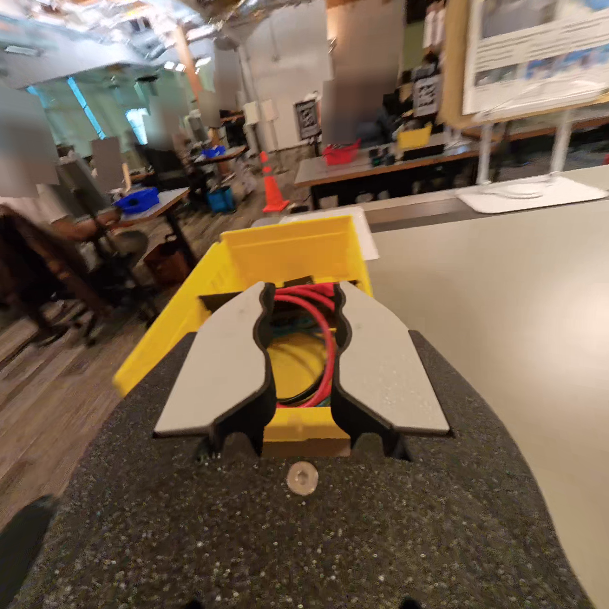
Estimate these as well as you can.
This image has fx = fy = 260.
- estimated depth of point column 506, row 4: 45cm
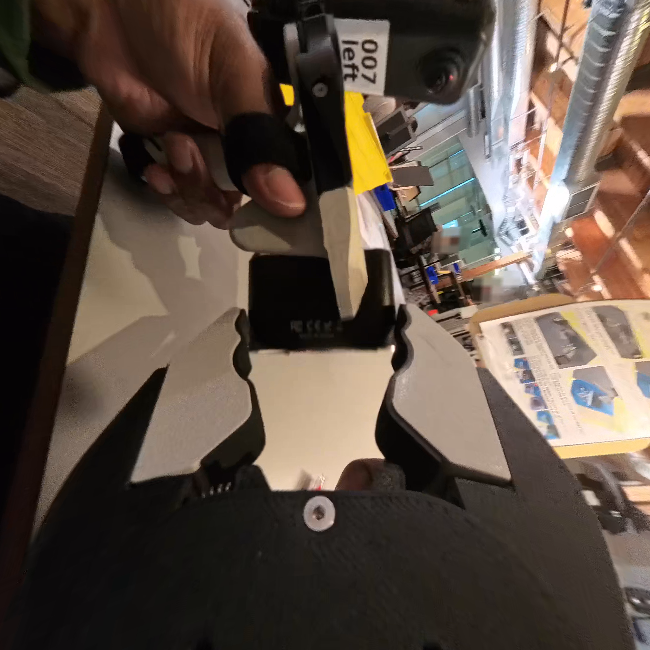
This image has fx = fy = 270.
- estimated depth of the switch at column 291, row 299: 13cm
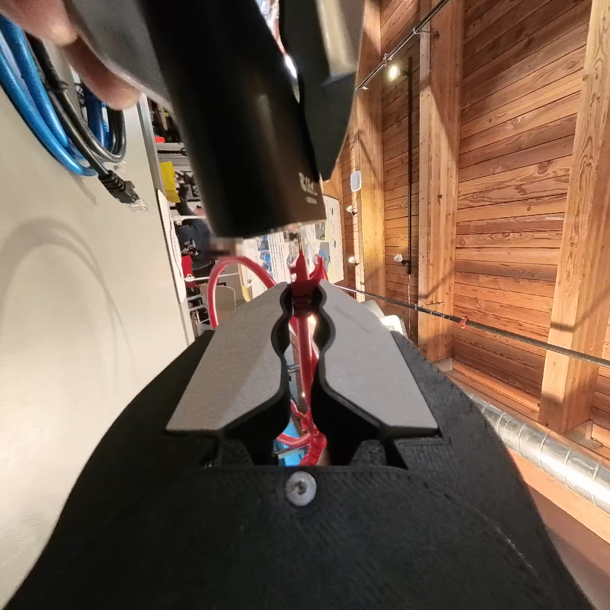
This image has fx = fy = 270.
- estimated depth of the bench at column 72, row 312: 14cm
